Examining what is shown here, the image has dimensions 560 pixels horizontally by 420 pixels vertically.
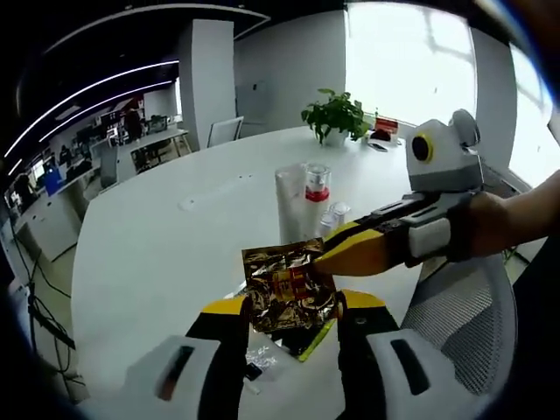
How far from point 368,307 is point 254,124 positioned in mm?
3715

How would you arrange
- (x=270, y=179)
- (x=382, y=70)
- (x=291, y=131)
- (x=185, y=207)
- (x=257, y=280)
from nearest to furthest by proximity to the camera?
(x=257, y=280) → (x=185, y=207) → (x=270, y=179) → (x=291, y=131) → (x=382, y=70)

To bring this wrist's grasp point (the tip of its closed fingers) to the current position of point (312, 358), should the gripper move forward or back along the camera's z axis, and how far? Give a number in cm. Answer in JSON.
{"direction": "forward", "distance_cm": 6.4}

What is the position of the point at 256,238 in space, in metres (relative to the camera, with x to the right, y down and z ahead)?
(-0.059, 0.064, 0.394)

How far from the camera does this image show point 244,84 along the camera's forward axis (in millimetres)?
2956

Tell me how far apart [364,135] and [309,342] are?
121.0 centimetres

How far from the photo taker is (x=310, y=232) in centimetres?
31.6

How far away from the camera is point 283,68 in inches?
93.89

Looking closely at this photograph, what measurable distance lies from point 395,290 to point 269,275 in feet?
0.906

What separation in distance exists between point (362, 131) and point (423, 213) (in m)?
1.045

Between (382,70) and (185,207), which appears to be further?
(382,70)

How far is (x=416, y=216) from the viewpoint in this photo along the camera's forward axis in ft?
0.347

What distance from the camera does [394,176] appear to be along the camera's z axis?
0.683 m

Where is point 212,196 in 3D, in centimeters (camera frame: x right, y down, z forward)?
(-22.5, -3.9, 54.7)

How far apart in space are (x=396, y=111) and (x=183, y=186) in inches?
94.75

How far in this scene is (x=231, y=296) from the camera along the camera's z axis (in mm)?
275

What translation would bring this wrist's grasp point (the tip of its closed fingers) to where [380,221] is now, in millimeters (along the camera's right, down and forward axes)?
(82, -40, 14)

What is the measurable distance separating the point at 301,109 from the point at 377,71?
4.404ft

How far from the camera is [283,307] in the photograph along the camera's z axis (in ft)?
0.360

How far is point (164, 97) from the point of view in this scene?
415.6cm

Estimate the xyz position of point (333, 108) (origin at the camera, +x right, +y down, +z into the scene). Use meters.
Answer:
(0.266, -0.539, 0.857)

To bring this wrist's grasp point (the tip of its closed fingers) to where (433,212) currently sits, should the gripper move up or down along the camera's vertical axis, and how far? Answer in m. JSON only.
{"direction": "up", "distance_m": 0.048}

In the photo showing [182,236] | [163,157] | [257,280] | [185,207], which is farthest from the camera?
[163,157]

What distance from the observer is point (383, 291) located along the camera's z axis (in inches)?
10.55

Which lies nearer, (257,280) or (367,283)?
(257,280)

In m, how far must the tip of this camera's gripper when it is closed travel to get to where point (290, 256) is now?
0.019

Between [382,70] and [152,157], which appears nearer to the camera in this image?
[382,70]
